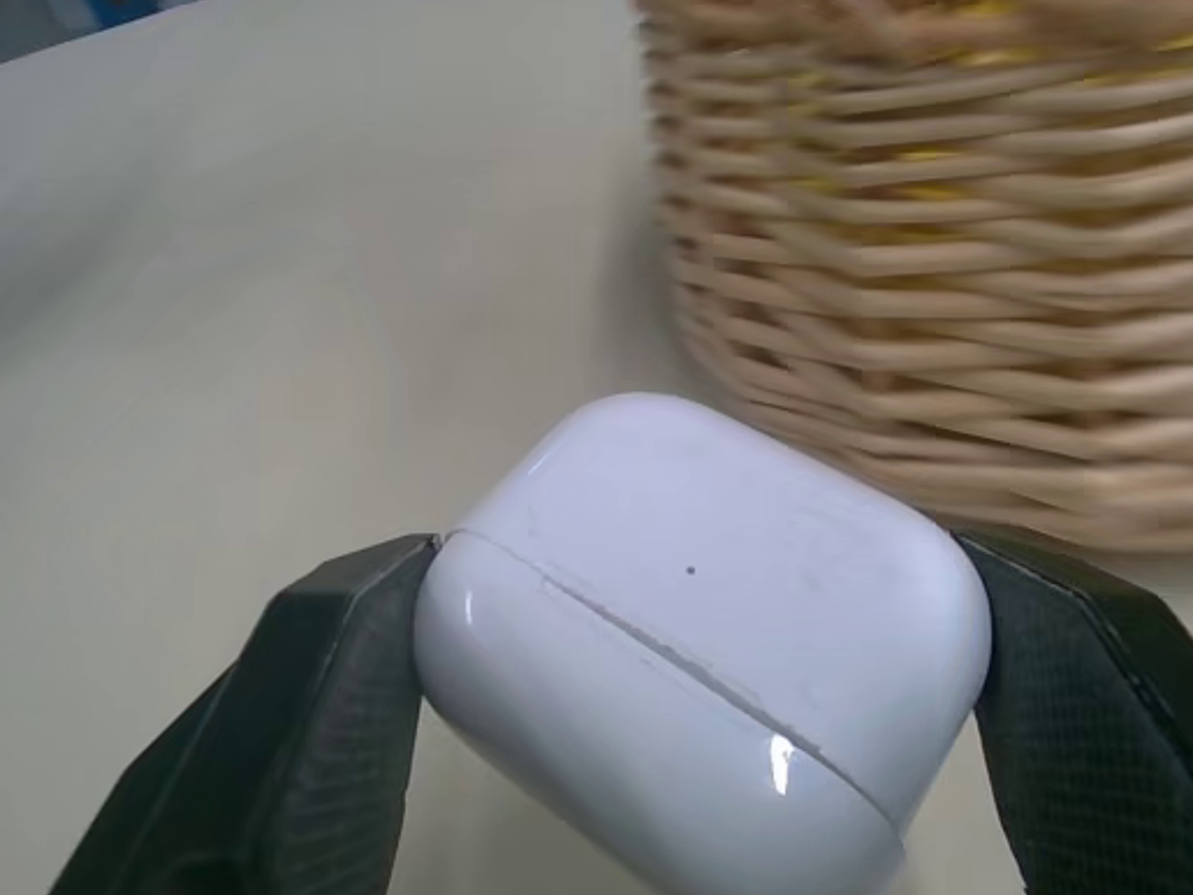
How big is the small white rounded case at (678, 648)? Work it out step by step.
Physical size ~ 4.9 cm
Edges: (453, 535), (933, 776)
Size in the image = sqrt((933 - 453)**2 + (776 - 535)**2) = 537 px
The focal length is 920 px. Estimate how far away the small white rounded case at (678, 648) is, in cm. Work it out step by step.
Distance = focal length * physical size / size in the image = 920 * 4.9 / 537 = 8.4 cm
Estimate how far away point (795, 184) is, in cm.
14.8
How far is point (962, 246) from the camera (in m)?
0.133
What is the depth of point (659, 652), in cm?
7.8
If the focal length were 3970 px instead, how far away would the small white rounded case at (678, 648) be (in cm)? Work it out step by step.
Distance = focal length * physical size / size in the image = 3970 * 4.9 / 537 = 36.2 cm
